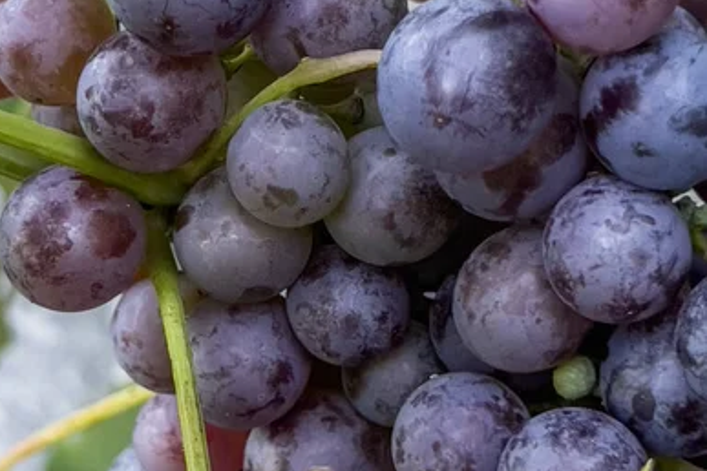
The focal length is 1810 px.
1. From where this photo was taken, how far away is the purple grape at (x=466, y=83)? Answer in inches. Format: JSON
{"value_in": 6.9}
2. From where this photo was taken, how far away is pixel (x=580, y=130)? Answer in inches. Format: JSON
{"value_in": 7.4}
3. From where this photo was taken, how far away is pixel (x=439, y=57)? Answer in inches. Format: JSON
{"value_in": 6.9}
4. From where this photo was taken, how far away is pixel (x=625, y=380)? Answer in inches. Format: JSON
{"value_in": 7.5}
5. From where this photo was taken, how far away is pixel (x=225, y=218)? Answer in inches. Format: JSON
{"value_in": 7.8}
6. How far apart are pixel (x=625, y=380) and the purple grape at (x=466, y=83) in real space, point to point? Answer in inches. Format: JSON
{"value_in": 1.5}
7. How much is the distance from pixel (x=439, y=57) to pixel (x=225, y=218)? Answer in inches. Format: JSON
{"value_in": 1.4}
